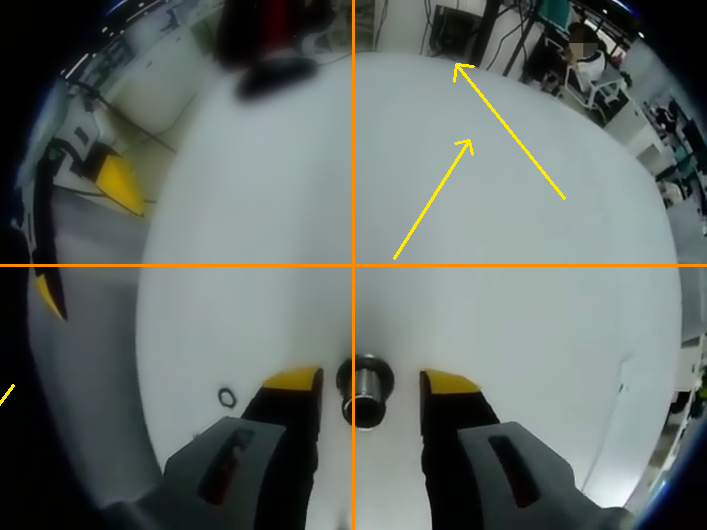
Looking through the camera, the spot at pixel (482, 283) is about 162 mm away.
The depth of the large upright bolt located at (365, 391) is 91 mm.
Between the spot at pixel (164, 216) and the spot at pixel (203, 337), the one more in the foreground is the spot at pixel (203, 337).
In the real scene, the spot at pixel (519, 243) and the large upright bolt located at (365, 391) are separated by 173 mm, point to point.
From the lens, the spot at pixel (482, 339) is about 153 mm away.
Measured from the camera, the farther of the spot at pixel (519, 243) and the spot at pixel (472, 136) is the spot at pixel (472, 136).
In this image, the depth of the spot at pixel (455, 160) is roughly 187 mm.
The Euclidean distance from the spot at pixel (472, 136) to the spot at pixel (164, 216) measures 340 mm.
